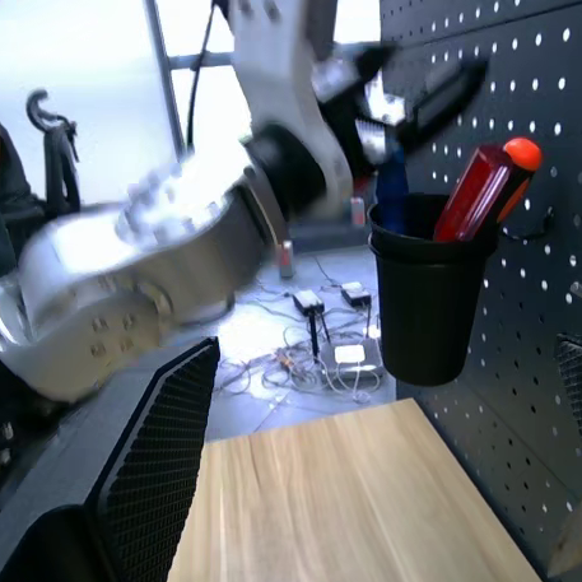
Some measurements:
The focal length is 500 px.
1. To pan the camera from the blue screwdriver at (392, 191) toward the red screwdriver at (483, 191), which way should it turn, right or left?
Right
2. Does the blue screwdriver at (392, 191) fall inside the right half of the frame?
Yes
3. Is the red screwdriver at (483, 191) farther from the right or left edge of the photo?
Left
